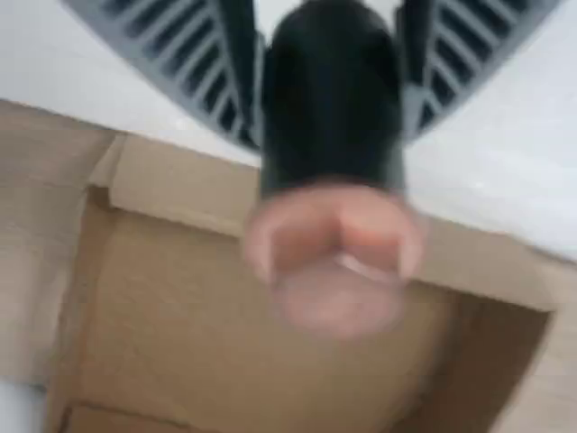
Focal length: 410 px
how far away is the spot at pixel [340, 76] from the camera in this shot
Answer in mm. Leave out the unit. 107
